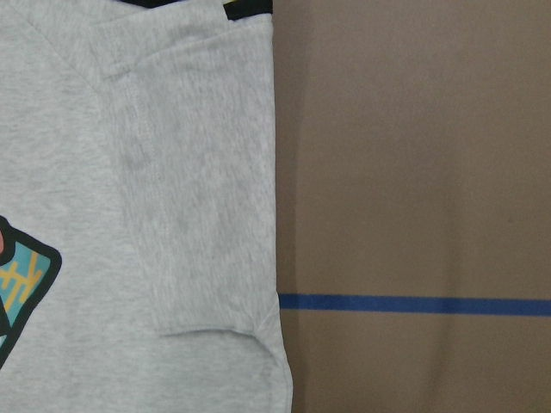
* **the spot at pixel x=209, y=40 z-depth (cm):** 24.7
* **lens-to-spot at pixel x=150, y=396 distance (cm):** 25.6
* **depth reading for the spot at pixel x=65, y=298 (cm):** 26.6
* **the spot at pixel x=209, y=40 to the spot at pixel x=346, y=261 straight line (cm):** 16.2
